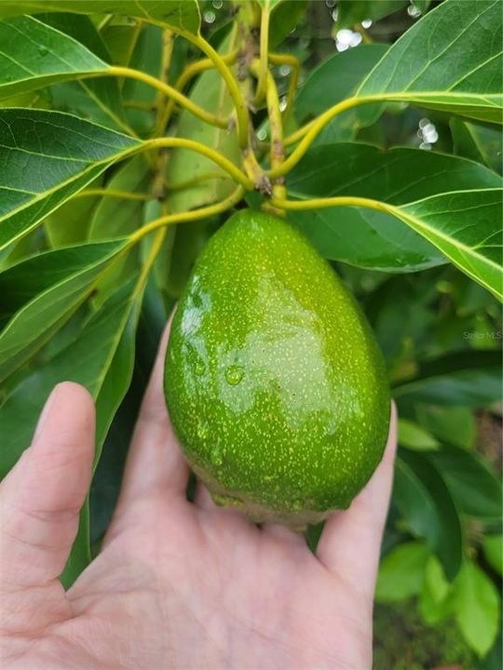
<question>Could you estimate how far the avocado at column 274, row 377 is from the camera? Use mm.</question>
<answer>337 mm</answer>
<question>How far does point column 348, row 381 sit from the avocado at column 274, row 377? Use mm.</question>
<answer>28 mm</answer>
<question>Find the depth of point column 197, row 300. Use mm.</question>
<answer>361 mm</answer>
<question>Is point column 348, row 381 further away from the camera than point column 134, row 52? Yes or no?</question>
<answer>no</answer>
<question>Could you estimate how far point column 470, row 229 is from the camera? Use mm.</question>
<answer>339 mm</answer>
